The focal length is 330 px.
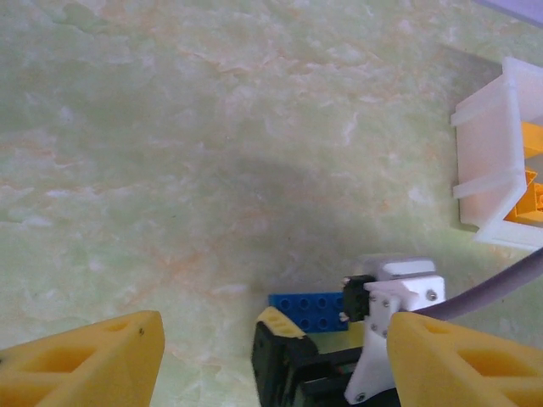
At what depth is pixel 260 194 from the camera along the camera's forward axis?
1.017 ft

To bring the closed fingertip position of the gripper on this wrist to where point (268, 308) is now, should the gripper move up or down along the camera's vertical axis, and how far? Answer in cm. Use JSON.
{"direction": "down", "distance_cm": 5.5}

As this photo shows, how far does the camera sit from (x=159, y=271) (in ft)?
0.89

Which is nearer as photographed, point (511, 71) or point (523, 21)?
point (511, 71)

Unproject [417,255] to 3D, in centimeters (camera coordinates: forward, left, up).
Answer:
(33.7, -14.9, -5.3)

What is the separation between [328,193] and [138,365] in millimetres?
269

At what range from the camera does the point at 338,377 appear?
18.7 centimetres

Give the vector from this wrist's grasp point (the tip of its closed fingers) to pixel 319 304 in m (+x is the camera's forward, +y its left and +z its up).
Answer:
(0.183, -0.039, -0.055)

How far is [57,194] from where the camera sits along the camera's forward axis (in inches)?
10.45

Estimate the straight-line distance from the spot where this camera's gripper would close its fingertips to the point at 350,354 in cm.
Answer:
13.1

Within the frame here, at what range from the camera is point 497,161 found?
0.32m

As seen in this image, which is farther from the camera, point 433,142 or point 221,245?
point 433,142

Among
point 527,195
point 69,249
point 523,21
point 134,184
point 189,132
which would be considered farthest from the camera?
point 523,21

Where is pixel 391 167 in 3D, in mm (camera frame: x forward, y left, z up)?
(355, -128, 38)

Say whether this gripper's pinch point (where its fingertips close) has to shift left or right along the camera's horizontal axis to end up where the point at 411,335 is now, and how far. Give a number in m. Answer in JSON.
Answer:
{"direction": "right", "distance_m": 0.032}

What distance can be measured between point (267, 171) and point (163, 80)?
131mm

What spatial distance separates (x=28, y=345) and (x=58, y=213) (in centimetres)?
22.7

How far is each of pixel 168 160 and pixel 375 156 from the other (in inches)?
8.28

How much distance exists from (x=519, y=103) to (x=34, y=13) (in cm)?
50.7

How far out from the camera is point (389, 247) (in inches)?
13.05

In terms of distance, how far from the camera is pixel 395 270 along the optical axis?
177 mm

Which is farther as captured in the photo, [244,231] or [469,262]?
[469,262]

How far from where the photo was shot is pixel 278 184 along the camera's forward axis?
0.32 m

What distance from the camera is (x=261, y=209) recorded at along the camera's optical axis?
1.008 ft

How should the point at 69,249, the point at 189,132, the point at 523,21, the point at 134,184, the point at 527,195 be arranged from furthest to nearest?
the point at 523,21
the point at 527,195
the point at 189,132
the point at 134,184
the point at 69,249

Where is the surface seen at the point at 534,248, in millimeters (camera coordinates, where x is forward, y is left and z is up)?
(336, -268, -46)

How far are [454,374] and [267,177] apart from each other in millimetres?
264
